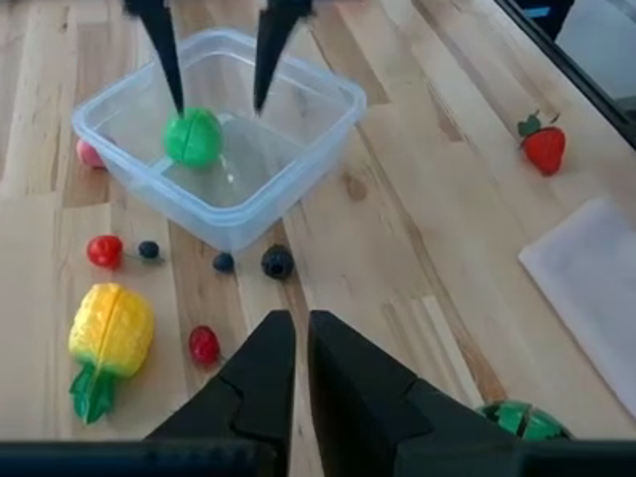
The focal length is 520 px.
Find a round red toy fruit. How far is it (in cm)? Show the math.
Position in the image: (204, 349)
Endpoints: (199, 326), (208, 364)
Apparent span = √((208 - 199)² + (364 - 326)²) = 39 px
True span ≈ 2.4 cm
Depth = focal length · true span / apparent span = 520 · 2.4 / 39 = 32.0 cm
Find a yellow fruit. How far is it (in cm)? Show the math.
Position in the image: (113, 328)
Endpoints: (77, 412), (130, 292)
Apparent span = √((130 - 77)² + (412 - 292)²) = 131 px
True span ≈ 7.6 cm
Depth = focal length · true span / apparent span = 520 · 7.6 / 131 = 30.2 cm
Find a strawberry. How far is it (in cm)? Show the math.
Position in the image: (543, 140)
Endpoints: (533, 114), (555, 173)
Apparent span = √((555 - 533)² + (173 - 114)²) = 63 px
True span ≈ 5.5 cm
Depth = focal length · true span / apparent span = 520 · 5.5 / 63 = 45.4 cm
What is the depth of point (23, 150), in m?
0.464
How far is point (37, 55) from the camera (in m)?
0.556
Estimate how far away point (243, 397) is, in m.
0.068
